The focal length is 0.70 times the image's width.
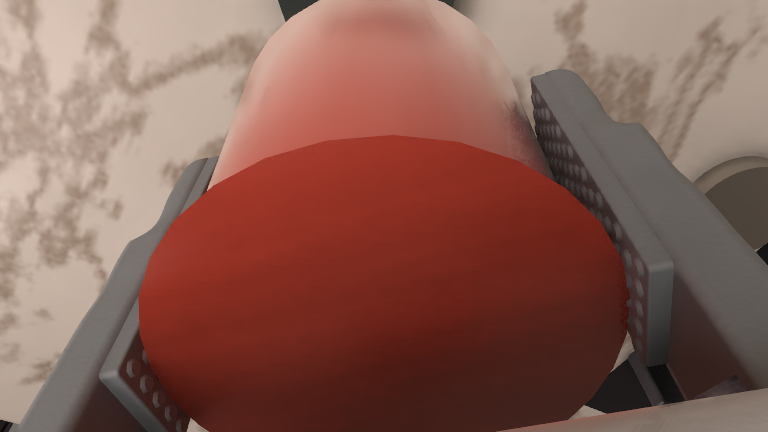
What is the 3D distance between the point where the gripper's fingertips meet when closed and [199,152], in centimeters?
23.3

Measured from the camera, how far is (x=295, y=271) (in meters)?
0.080

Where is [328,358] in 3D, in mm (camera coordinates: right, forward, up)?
(-9, 91, -24)

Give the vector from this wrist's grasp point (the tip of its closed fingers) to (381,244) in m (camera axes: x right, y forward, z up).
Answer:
(0.001, -0.067, -0.023)

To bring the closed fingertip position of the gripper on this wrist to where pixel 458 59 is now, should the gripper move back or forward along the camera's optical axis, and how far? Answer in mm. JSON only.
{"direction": "back", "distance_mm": 37}

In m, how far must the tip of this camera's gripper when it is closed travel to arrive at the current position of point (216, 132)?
0.222

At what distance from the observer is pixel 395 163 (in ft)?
0.230

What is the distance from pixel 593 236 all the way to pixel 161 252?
0.062 metres

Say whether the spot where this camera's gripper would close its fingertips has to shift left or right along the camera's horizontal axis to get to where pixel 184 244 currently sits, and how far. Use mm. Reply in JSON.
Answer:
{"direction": "left", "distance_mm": 27}

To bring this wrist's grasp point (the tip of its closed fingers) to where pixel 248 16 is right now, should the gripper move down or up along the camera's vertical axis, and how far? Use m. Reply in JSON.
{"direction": "up", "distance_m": 0.092}

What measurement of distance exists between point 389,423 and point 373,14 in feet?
0.282

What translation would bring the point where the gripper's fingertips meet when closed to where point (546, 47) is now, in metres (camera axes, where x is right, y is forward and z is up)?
(0.096, 0.172, 0.080)

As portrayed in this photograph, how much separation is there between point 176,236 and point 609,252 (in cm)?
6.3

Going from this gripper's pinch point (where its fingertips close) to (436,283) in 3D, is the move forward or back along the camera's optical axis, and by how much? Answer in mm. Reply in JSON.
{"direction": "back", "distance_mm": 63}

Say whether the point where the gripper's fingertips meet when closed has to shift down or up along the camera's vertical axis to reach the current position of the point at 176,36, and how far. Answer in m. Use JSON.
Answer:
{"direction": "up", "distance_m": 0.082}

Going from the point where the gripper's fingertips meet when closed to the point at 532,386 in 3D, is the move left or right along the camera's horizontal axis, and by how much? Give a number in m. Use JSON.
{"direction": "right", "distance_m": 0.028}

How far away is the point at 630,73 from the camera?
0.328 metres

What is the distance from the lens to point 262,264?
0.079 meters

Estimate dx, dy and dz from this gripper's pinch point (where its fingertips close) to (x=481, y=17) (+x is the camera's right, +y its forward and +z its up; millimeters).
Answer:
(56, 160, 93)

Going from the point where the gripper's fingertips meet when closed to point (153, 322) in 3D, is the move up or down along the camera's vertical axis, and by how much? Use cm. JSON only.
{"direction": "down", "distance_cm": 3.6}
